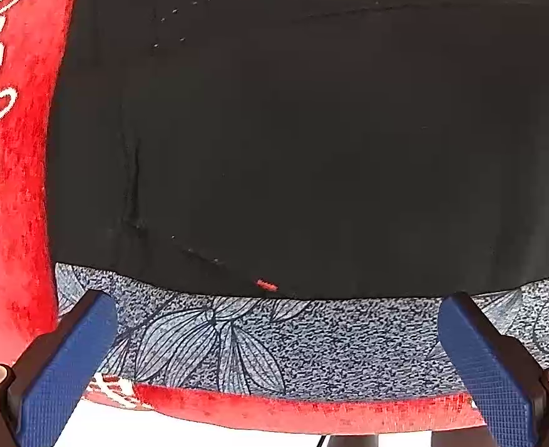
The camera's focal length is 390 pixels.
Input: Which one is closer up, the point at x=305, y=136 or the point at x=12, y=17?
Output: point at x=305, y=136
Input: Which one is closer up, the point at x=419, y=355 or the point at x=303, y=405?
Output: point at x=419, y=355
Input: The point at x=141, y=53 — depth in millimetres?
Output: 198
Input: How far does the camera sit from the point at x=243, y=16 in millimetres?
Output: 184
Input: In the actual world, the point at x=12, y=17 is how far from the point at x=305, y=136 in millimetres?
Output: 246
